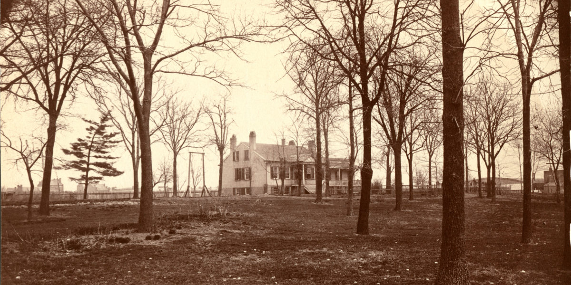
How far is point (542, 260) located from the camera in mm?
8281

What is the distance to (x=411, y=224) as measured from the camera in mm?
16297

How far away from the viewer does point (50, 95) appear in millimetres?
8305

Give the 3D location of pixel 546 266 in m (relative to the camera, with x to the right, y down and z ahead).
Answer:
(5.11, 2.43, 7.72)

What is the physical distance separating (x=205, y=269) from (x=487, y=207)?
22.3m

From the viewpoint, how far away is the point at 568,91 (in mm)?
7242

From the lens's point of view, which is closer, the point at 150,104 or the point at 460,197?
the point at 460,197

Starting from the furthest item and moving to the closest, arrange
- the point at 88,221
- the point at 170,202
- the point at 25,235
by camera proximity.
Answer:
the point at 170,202, the point at 88,221, the point at 25,235

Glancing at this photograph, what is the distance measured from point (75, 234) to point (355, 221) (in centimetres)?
1080

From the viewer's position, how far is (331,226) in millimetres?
14586

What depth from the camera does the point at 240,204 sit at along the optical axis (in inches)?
927

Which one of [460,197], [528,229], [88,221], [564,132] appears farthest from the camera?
[88,221]

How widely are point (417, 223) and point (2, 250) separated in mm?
14224

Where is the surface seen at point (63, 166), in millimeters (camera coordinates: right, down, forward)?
(-5342, 578, 9469)

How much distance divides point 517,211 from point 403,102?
34.7 ft

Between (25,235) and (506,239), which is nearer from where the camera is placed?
(25,235)

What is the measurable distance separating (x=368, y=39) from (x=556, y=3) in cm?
459

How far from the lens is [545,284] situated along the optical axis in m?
6.46

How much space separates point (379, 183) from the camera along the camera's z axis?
49531mm

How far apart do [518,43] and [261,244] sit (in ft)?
27.4

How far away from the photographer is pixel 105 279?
6414 millimetres

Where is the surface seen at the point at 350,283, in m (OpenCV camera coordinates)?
(1.06, 2.31, 6.42)

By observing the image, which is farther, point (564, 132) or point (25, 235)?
point (25, 235)
